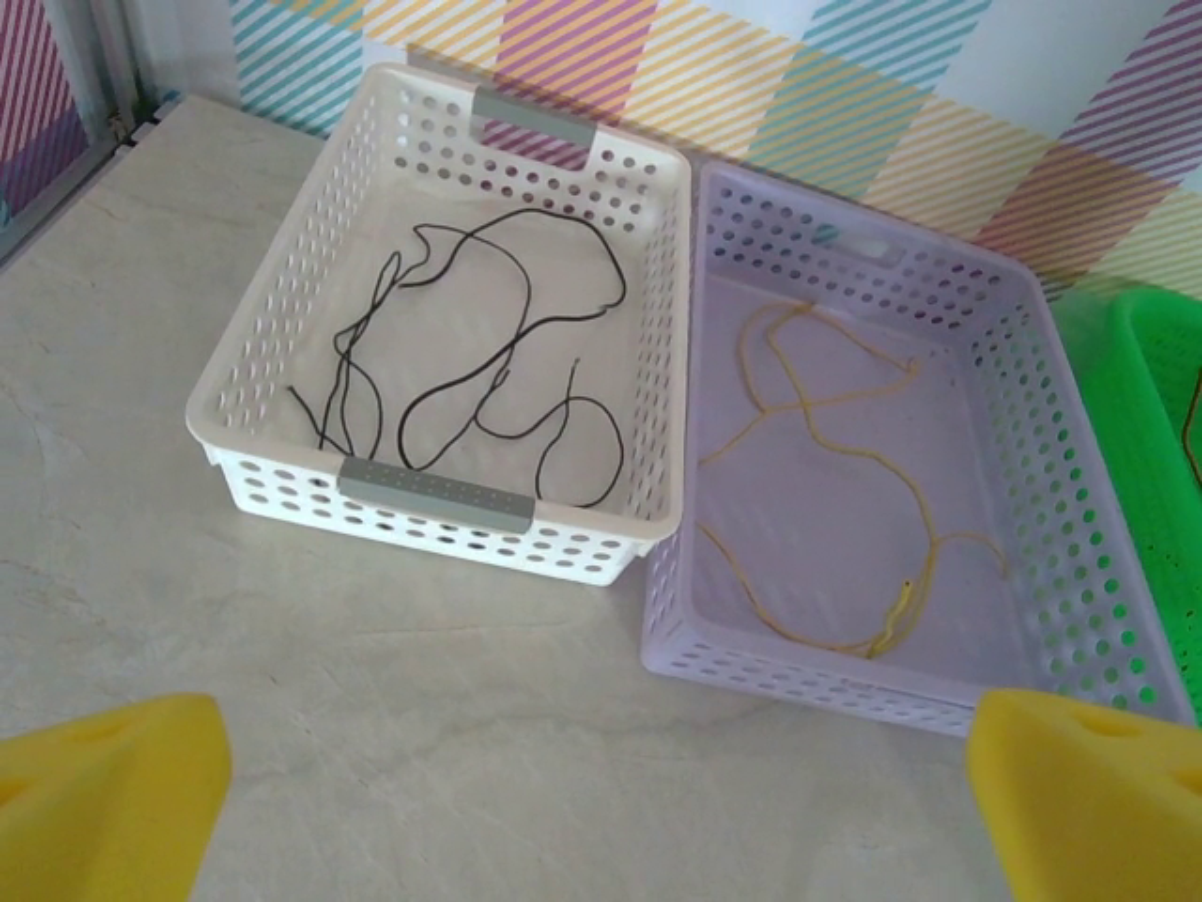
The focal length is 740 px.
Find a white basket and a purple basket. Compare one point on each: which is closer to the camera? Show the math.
White basket: pixel (444, 493), depth ≈ 29.7 cm
Purple basket: pixel (846, 681), depth ≈ 33.1 cm
Depths: 29.7 < 33.1
Answer: white basket
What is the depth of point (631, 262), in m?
0.526
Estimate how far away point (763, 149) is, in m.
0.492
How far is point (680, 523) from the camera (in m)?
0.321
